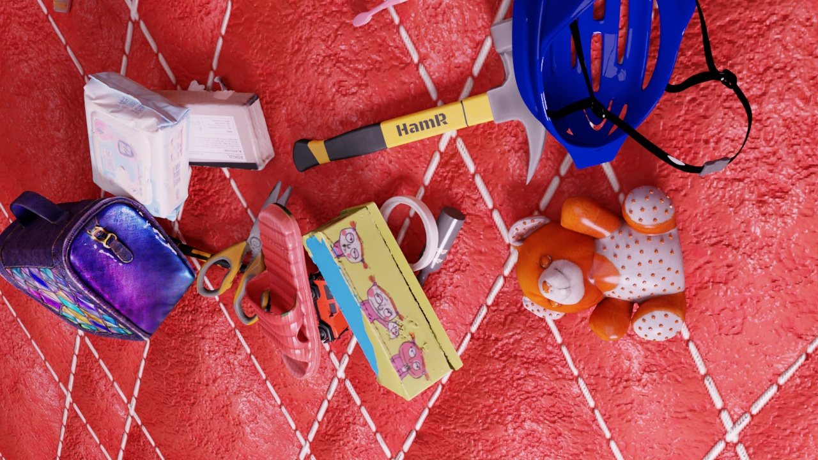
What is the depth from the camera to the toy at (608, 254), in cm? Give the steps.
Edges: (516, 263), (683, 263)
True size across the view: about 17.6 cm
Size in the image = 683 - 516 = 167 px
Focal length: about 590 px
Depth = focal length * true size / size in the image = 590 * 17.6 / 167 = 62.2 cm
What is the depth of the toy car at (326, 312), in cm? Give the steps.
Edges: (318, 271), (331, 341)
True size across the view: about 9.4 cm
Size in the image = sqrt((331 - 318)^2 + (341 - 271)^2) = 71 px
Depth = focal length * true size / size in the image = 590 * 9.4 / 71 = 78.1 cm
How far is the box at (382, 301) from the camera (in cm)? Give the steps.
Edges: (337, 217), (431, 386)
True size across the view: about 23.2 cm
Size in the image = sqrt((431 - 337)^2 + (386 - 217)^2) = 193 px
Depth = focal length * true size / size in the image = 590 * 23.2 / 193 = 70.9 cm
